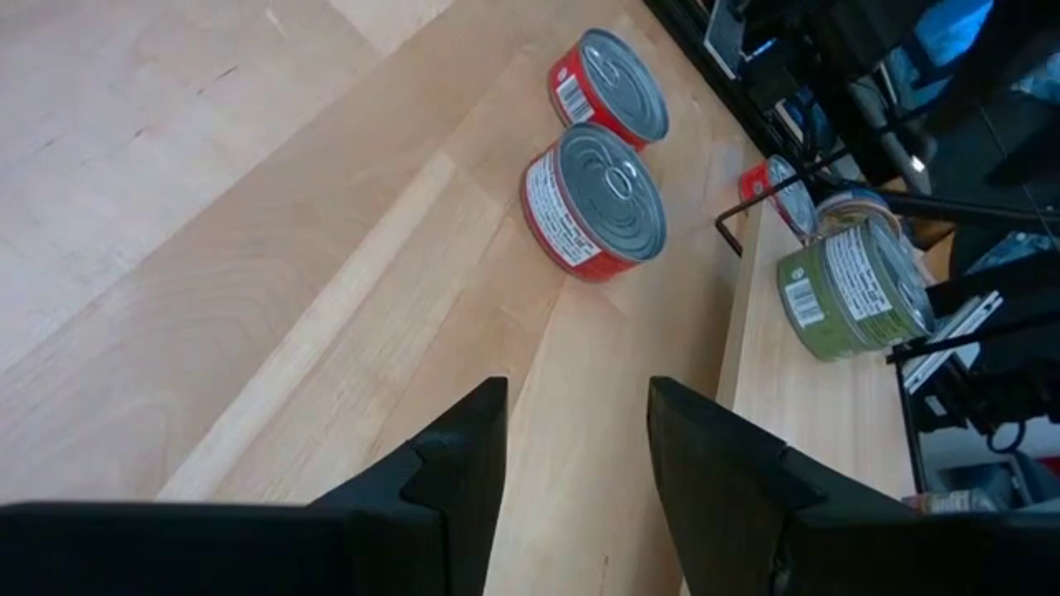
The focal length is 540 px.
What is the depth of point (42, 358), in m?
0.14
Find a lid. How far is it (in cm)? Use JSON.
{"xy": [613, 192], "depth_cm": 30.2}
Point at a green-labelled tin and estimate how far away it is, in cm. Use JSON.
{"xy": [848, 280], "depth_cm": 33.9}
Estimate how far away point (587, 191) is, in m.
0.28
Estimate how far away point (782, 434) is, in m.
0.29
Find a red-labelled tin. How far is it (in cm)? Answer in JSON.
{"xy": [605, 91], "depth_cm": 33.8}
